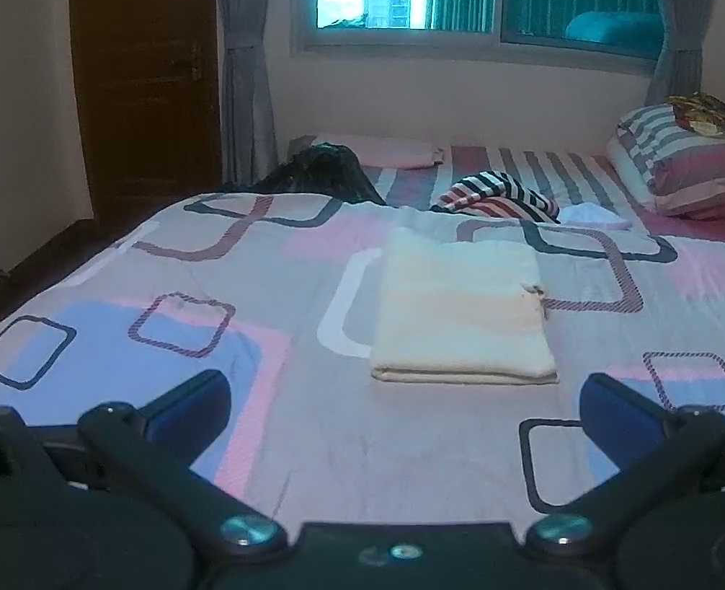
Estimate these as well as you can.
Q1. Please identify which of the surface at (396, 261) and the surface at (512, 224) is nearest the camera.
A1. surface at (396, 261)

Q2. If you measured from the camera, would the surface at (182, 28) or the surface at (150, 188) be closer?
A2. surface at (182, 28)

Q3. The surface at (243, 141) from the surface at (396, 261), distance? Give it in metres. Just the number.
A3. 1.74

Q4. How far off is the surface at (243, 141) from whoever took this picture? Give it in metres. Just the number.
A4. 2.19

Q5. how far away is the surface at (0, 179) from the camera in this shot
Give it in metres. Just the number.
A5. 2.06

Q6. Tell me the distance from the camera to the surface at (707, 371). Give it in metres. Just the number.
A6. 0.50

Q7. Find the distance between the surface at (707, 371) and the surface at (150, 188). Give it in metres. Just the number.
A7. 2.56

